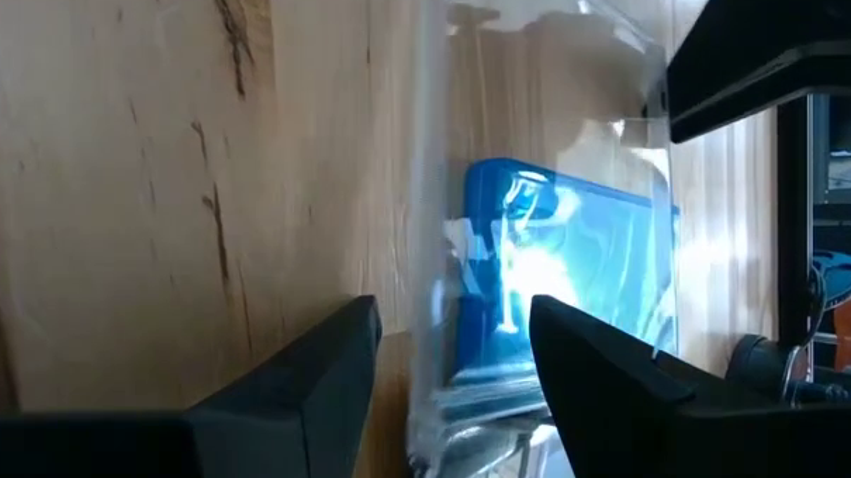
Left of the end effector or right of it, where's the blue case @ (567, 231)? Right.
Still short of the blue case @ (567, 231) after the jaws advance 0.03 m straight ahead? Yes.
